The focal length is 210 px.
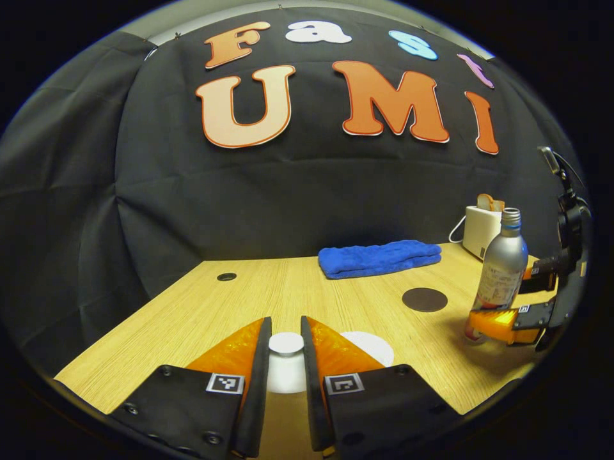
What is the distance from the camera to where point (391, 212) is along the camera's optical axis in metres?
0.569

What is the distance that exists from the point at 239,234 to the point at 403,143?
57.5cm

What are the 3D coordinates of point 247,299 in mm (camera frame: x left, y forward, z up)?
(119, 382, -163)

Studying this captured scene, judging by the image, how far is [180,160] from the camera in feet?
1.604

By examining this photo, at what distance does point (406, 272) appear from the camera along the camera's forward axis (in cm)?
47.5

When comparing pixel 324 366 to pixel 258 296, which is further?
pixel 258 296

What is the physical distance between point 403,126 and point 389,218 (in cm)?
31.9

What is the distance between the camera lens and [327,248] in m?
0.610

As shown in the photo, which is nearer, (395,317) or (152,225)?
(395,317)

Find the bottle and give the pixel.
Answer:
(504,255)

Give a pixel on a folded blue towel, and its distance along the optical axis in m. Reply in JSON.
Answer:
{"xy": [379, 257], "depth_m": 0.513}

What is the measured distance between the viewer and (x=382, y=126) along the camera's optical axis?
1.593 feet

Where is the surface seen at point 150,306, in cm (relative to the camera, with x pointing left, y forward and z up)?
(32.7, 31.2, -18.6)

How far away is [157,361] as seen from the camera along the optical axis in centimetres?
16.6

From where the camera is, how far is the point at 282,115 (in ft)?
1.589

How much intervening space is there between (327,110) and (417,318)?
600mm

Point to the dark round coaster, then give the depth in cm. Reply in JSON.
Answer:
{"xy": [425, 299], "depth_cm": 33.4}

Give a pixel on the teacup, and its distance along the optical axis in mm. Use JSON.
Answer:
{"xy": [288, 368], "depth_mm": 86}

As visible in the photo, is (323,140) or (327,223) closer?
(323,140)

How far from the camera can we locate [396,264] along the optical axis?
489 mm

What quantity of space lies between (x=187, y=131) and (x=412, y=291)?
750 mm

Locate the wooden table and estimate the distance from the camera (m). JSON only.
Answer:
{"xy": [230, 306], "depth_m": 0.351}
